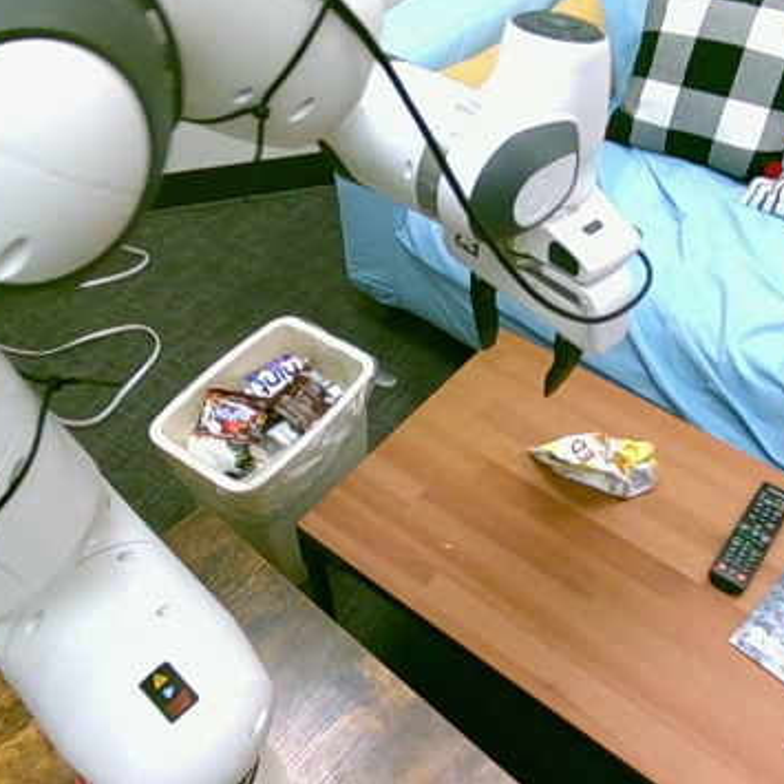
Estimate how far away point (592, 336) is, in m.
0.723
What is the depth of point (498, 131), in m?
0.570
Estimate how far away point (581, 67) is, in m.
0.598
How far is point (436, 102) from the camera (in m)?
0.595
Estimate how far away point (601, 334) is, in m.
0.714
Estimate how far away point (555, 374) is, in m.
0.806
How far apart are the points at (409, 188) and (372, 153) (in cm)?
3.8
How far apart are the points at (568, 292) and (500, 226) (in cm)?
15.2
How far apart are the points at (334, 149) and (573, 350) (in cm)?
29.1
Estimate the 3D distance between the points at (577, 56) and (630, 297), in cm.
20.7
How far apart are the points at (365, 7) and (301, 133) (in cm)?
6.5
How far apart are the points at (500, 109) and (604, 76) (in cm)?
9.5
